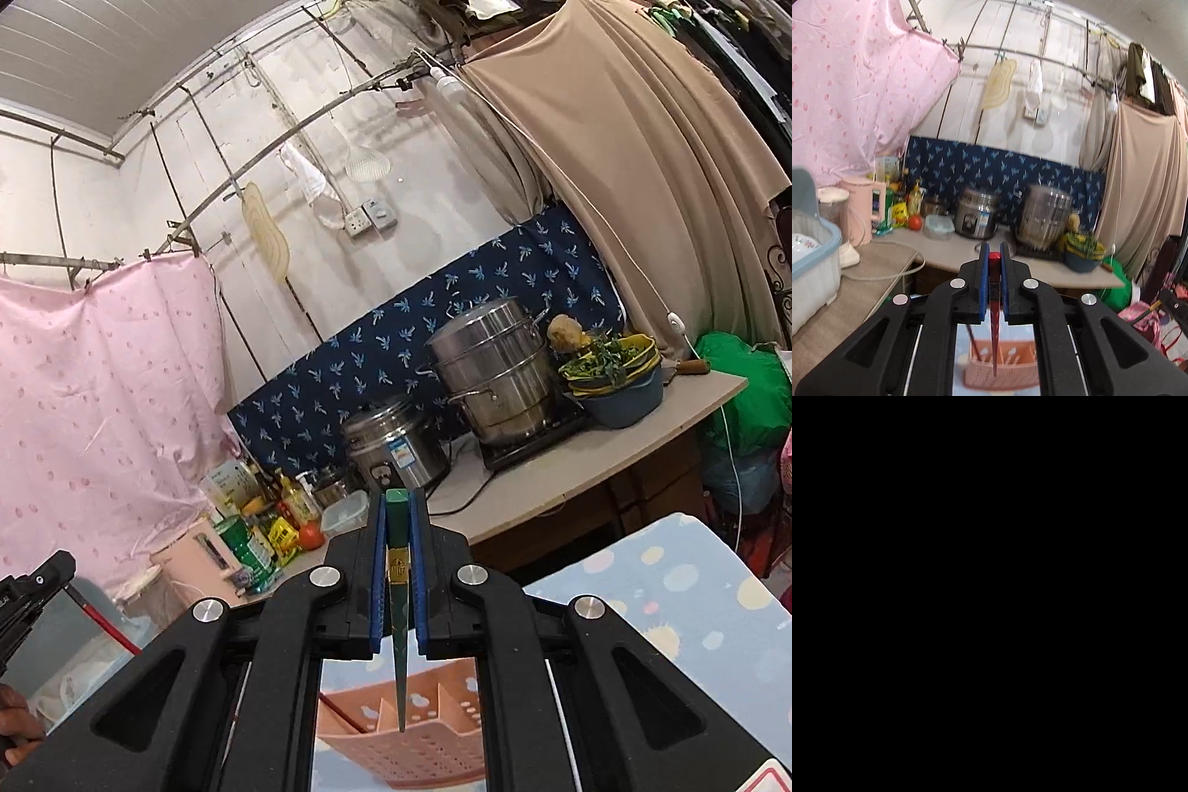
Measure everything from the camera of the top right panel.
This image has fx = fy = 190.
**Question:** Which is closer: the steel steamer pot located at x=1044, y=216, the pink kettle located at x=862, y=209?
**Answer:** The pink kettle.

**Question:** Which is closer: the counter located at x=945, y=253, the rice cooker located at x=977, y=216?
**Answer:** The counter.

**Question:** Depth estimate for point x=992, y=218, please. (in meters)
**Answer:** Roughly 1.024 m.

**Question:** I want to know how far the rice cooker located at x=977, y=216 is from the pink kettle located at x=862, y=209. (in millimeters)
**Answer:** Roughly 569 mm.

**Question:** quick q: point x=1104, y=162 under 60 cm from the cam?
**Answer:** No.

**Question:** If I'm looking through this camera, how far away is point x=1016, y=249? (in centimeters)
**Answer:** Roughly 94.3 cm.

